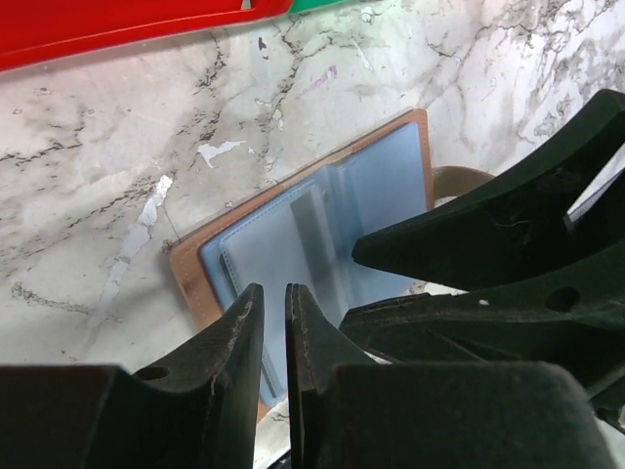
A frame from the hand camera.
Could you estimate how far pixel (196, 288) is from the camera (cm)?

Roughly 17 cm from the viewpoint.

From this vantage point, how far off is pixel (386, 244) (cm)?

That's 20 cm.

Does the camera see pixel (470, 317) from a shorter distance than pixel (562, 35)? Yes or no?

Yes

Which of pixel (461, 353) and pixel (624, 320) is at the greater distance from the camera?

Looks like pixel (461, 353).

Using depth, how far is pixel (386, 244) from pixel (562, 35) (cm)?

That's roughly 27 cm.

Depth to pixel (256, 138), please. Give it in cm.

The depth is 17 cm.

